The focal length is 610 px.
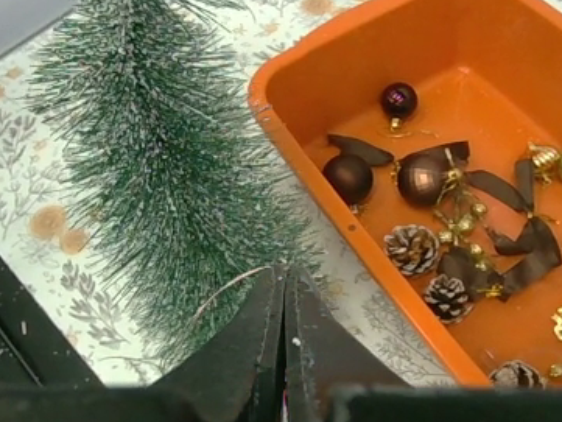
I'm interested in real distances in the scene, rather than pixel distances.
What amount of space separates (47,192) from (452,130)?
42.0 cm

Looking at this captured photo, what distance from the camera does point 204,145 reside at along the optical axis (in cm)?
31.1

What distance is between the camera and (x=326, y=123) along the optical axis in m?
0.61

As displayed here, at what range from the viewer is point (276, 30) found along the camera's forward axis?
72.7cm

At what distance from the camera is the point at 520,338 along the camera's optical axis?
48.2 cm

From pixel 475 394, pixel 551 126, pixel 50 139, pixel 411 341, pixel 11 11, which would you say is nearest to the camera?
pixel 475 394

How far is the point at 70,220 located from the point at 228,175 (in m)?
0.34

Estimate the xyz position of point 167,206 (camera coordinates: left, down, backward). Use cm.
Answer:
(6.0, -0.3, -32.3)

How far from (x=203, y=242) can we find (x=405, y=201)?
0.27m

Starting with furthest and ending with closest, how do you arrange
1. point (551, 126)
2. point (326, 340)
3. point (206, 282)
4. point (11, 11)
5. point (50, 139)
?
point (11, 11) → point (50, 139) → point (551, 126) → point (206, 282) → point (326, 340)

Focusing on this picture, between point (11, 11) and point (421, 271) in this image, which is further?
point (11, 11)

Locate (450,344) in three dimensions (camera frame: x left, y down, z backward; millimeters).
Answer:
(-108, 85, -387)

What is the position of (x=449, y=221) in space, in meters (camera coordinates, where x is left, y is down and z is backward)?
(-0.148, 0.010, -0.536)

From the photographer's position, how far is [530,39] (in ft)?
1.84

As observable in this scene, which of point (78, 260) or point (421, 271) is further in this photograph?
point (78, 260)

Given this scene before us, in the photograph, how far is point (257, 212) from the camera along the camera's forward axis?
0.35 metres

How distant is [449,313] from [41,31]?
2.098ft

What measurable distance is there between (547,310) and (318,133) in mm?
268

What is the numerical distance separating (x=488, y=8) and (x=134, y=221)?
42.9 cm

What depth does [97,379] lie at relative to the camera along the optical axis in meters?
0.52

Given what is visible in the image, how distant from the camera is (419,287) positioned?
0.51 metres

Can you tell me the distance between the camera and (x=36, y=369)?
535 millimetres

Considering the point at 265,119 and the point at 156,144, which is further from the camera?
the point at 265,119
